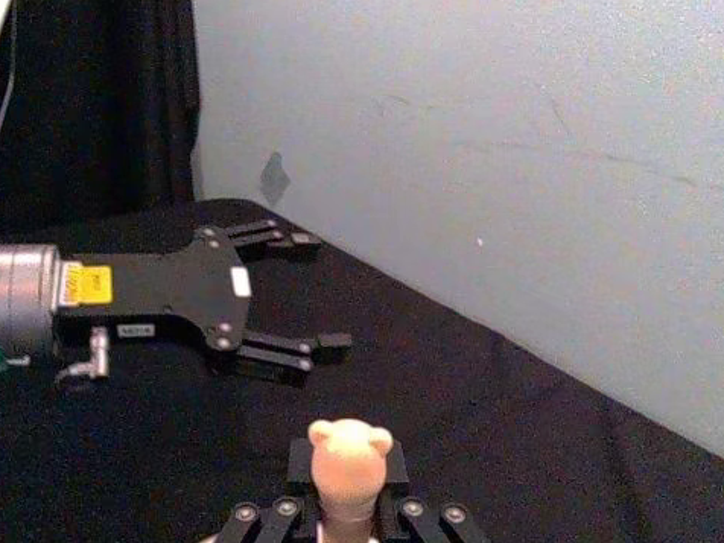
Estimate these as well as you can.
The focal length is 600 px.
(1) Find the distance between the spot at (647,475) and the camera. I need it in cm. No need to be exact.
Solution: 40
(2) what depth is the spot at (635,425) at
I need it in cm. No need to be exact.
Solution: 45
(3) What's the z-distance of the spot at (495,411) from the camera in cm? No need to be exact.
Solution: 45
(4) Which has the larger distance to the camera, the spot at (282,196) or the spot at (590,231)?
Solution: spot at (282,196)
(5) Is the spot at (149,411) or is the spot at (543,292) the farther one from the camera?
Solution: spot at (543,292)
